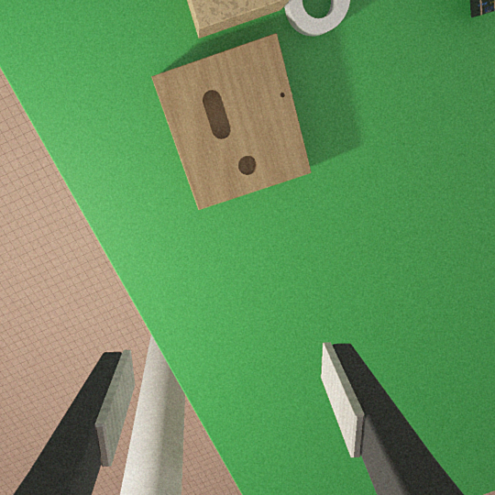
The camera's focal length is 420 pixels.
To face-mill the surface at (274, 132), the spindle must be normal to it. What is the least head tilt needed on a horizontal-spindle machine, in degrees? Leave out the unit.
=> 90
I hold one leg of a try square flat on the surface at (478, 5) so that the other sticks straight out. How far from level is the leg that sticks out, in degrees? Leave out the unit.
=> 0
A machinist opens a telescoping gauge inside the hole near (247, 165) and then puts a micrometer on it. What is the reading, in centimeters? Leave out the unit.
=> 1.9
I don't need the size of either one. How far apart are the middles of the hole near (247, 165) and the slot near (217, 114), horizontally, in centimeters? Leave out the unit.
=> 5.6
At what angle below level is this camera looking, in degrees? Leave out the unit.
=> 69
